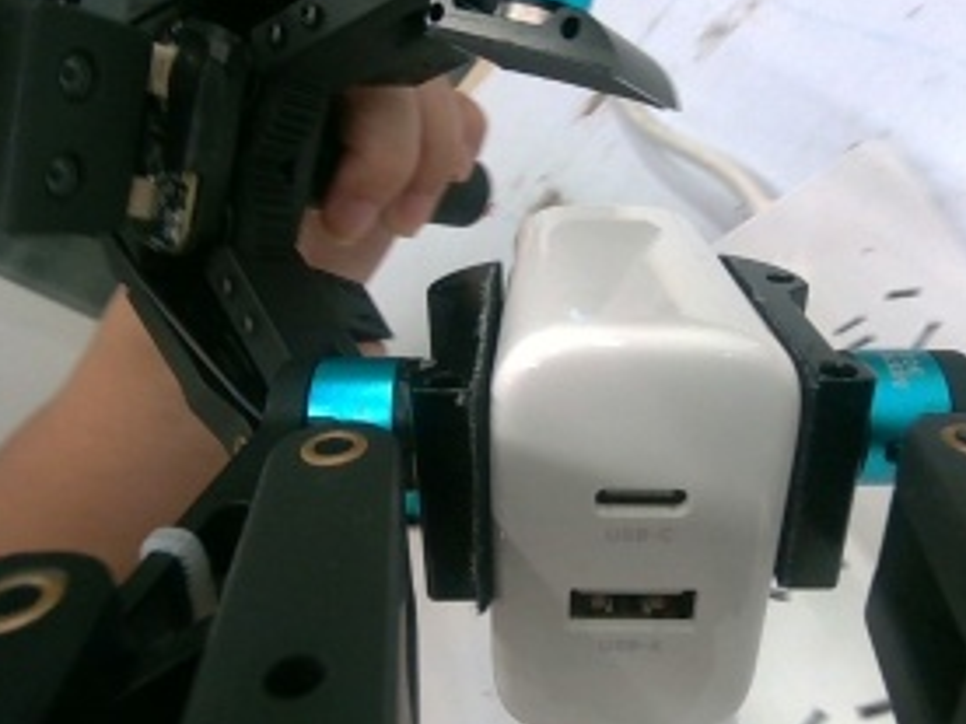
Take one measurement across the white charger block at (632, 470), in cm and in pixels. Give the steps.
True span ≈ 3.2 cm
Endpoints: (495, 470), (789, 470)
Span in the image = 789 - 495 = 294 px
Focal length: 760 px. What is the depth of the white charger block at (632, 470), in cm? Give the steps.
Distance from the camera = focal length · true span / span in the image = 760 · 3.2 / 294 = 8.3 cm
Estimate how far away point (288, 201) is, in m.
0.174
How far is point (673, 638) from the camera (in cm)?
9.0
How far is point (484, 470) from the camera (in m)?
0.084
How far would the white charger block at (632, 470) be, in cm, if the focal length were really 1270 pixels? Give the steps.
Distance from the camera = focal length · true span / span in the image = 1270 · 3.2 / 294 = 13.8 cm
